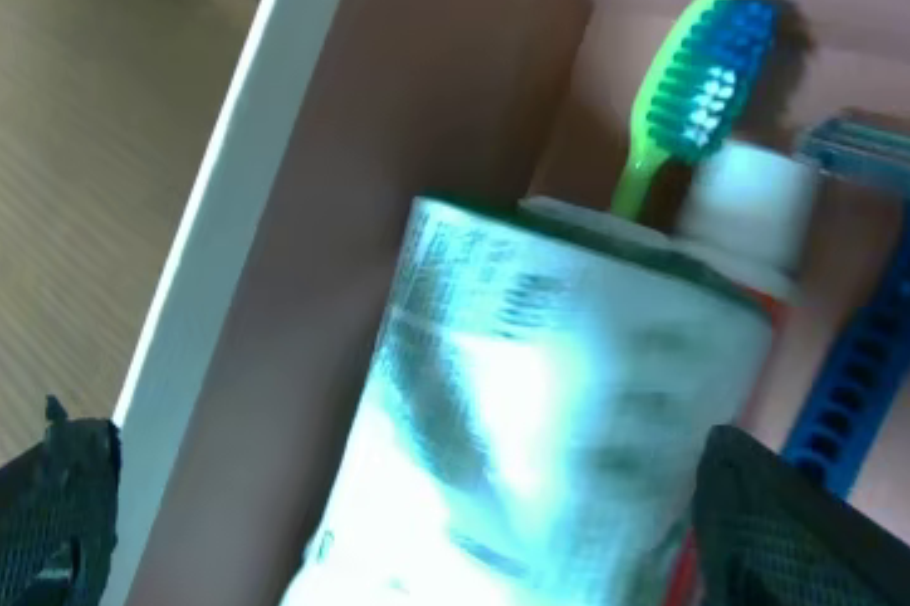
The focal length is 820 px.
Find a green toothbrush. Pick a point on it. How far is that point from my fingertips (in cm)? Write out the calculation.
Where the fingertips would meet: at (400, 492), depth: about 9.5 cm
Green toothbrush: at (720, 41), depth: about 13.4 cm
Ahead = object depth - fingertip depth = 13.4 - 9.5 = 3.9 cm
Right of the fingertips: about 5.3 cm
Down from the fingertips: about -6.0 cm
Total distance = sqrt(ahead^2 + right^2 + down^2) = sqrt(3.9^2 + 5.3^2 + (-6.0)^2) = 8.9 cm
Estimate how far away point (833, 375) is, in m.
0.13
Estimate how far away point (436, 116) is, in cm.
13.2
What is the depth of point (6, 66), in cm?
28.6
